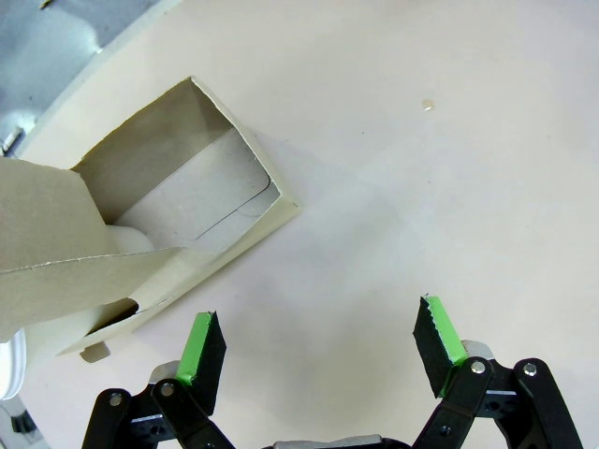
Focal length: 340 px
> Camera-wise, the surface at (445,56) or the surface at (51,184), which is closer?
the surface at (51,184)
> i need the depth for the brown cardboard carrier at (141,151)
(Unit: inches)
~8.1 inches
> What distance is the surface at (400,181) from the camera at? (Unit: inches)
~9.2 inches
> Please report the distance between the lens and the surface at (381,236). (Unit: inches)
~9.2 inches
